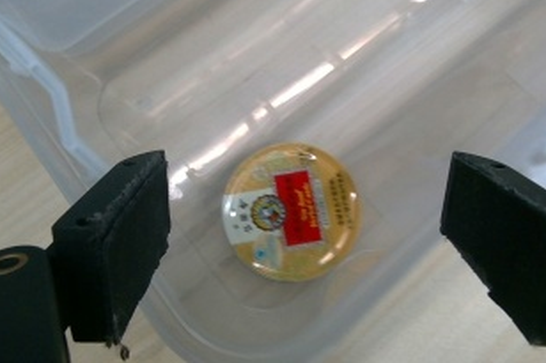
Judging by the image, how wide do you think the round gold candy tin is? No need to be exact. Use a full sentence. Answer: Measured across, the round gold candy tin comes to 7 cm.
